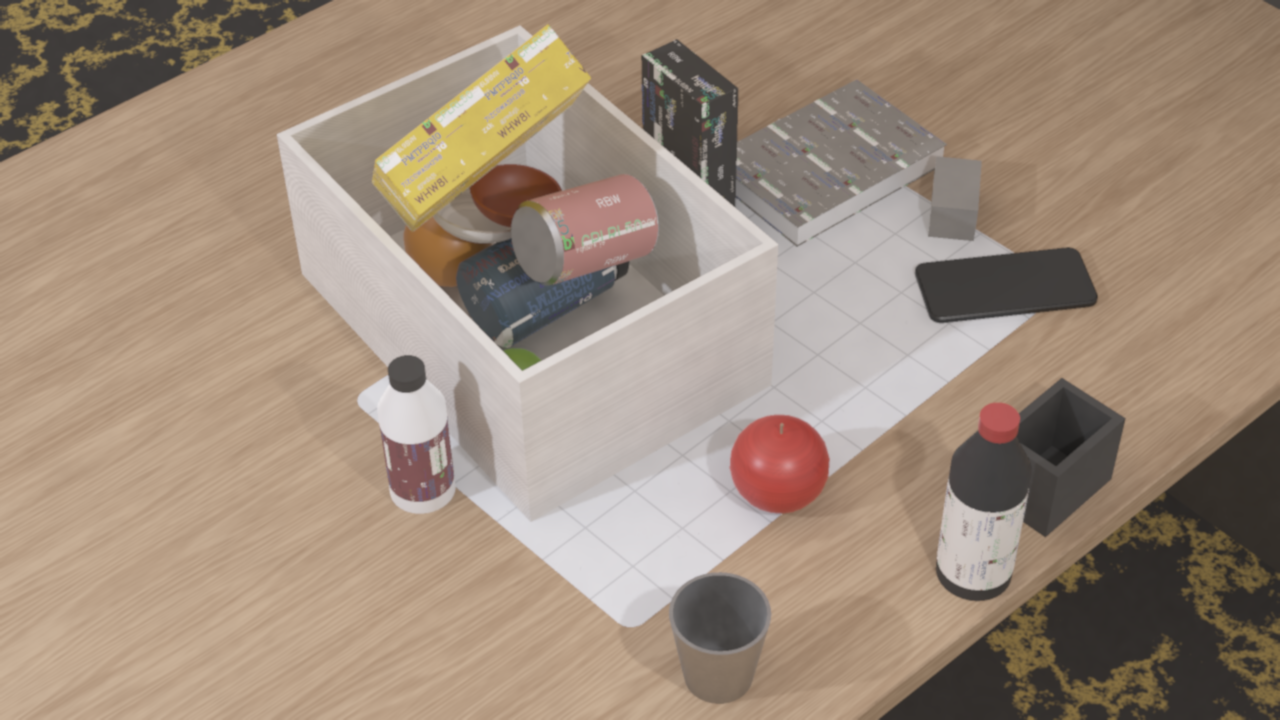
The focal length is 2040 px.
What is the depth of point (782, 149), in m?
1.996
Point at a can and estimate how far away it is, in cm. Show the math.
Location: (584, 229)
Opposite edges: (514, 250), (656, 209)
Size in pixels = sqrt((656 - 514)^2 + (250 - 209)^2) = 148 px
Real size ≈ 12.7 cm
Distance = focal length * real size / size in pixels = 2040 * 12.7 / 148 = 175.1 cm
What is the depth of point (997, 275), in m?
1.893
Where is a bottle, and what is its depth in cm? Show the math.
Location: (415, 438)
Opposite edges: (382, 438), (448, 429)
Size in pixels = sqrt((448 - 382)^2 + (438 - 429)^2) = 67 px
Real size ≈ 5.4 cm
Distance = focal length * real size / size in pixels = 2040 * 5.4 / 67 = 164.4 cm
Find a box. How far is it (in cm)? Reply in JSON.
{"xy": [692, 114], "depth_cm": 184.2}
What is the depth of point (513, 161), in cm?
199.5
